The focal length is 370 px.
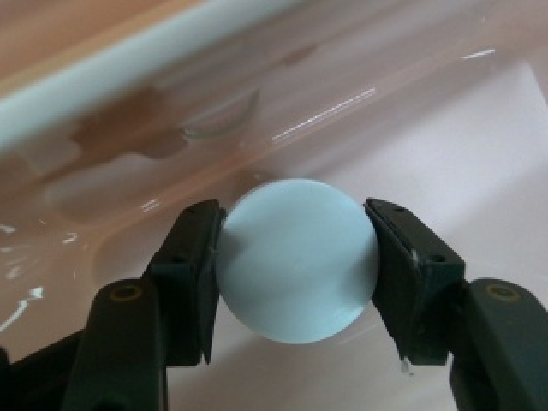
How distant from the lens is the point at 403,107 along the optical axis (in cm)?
15.6

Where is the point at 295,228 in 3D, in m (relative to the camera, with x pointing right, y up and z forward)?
(0.005, -0.005, 0.087)

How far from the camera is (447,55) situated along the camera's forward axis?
0.155 meters

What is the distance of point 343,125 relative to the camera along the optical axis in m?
0.153

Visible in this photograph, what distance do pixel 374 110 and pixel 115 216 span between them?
0.370 ft

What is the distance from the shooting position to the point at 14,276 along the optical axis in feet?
0.463

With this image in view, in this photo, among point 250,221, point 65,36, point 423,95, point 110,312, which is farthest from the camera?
point 423,95

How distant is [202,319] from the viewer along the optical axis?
0.251 ft

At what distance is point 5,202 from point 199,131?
0.079 metres

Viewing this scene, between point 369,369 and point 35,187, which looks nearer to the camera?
point 35,187

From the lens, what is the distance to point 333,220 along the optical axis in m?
0.088

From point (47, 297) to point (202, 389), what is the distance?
0.074 m

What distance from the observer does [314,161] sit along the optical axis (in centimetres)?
15.3

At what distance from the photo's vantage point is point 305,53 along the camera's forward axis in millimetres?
146

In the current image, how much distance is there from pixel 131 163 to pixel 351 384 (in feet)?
0.432

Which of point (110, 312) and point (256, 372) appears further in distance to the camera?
point (256, 372)

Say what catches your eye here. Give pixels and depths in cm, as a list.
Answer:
- white ball (297, 257): 8.7 cm

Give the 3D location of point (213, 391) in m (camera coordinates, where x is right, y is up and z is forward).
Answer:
(-0.026, -0.079, 0.155)
